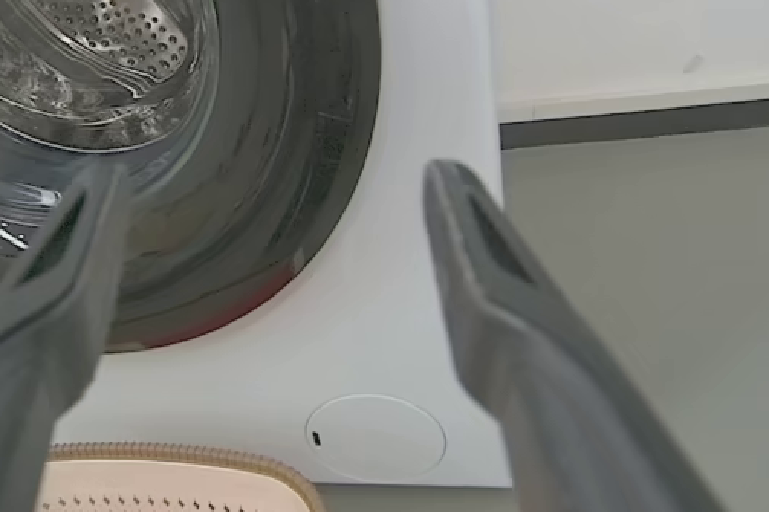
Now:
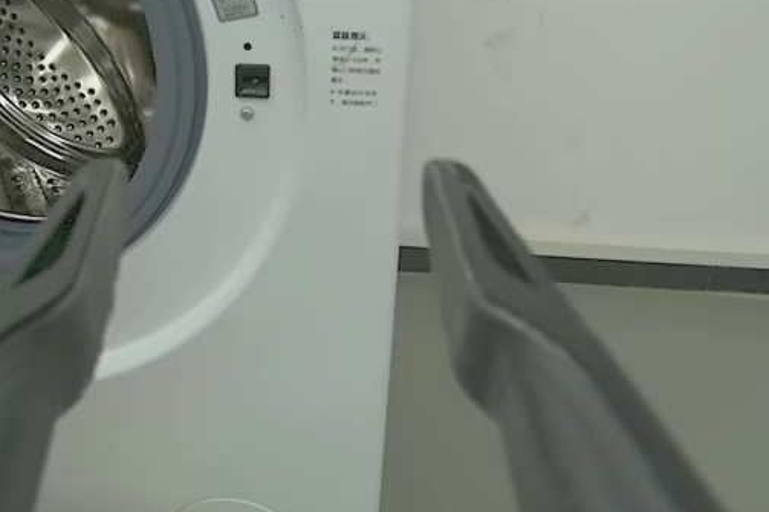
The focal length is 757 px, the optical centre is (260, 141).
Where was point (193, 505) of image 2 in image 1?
[327, 404]
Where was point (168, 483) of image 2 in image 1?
[298, 389]
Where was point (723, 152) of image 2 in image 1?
out of view
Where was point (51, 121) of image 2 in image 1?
[123, 56]
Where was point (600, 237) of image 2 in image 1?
[714, 81]
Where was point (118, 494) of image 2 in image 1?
[251, 405]
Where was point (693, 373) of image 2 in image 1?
out of view
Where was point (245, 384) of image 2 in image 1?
[358, 284]
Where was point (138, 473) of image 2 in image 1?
[267, 383]
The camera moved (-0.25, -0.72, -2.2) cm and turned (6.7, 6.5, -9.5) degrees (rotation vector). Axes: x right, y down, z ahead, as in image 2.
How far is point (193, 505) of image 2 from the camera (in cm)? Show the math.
In image 1: (327, 404)
Lens distortion: small
Corrected for the turn = (327, 404) rotated by (-6.7, -6.5, 9.5) degrees = (188, 508)
Parallax in x = 188 - 193 = -5 px, too small to triangulate
Depth: about 60.8 cm
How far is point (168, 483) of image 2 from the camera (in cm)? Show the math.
In image 1: (298, 389)
Lens distortion: small
Corrected for the turn = (298, 389) rotated by (-6.7, -6.5, 9.5) degrees = (161, 488)
Parallax in x = 161 - 168 = -7 px, too small to triangulate
Depth: about 60.3 cm
